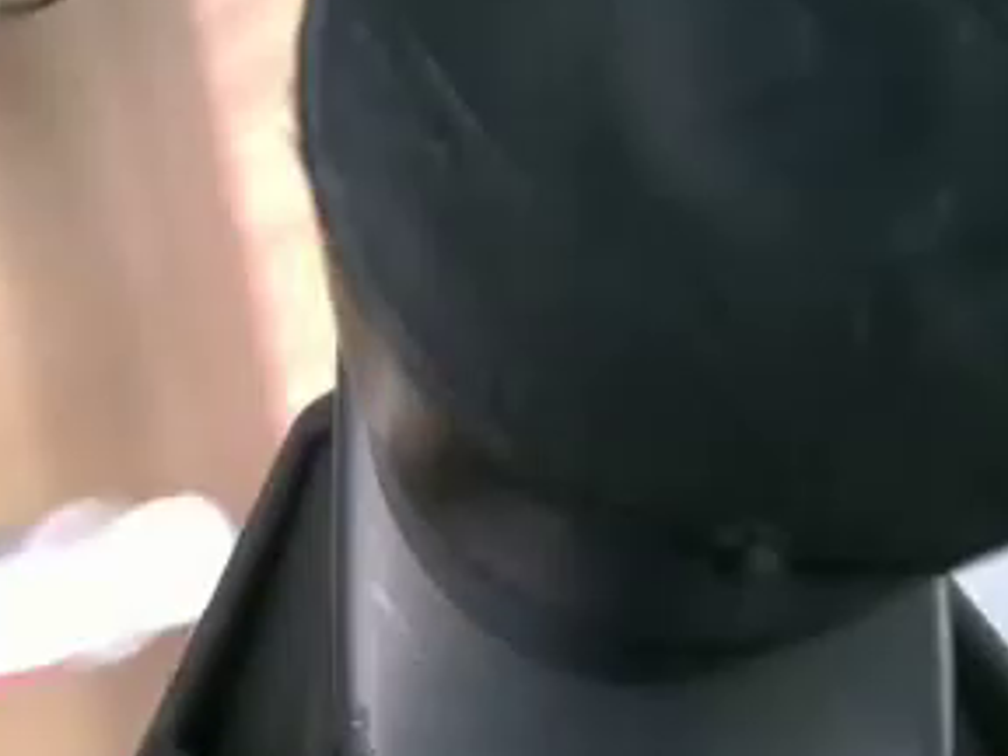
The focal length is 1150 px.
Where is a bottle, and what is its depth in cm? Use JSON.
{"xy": [19, 607], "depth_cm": 36.4}
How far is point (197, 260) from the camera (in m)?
0.748
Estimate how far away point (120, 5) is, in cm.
73.6
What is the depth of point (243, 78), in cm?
75.6
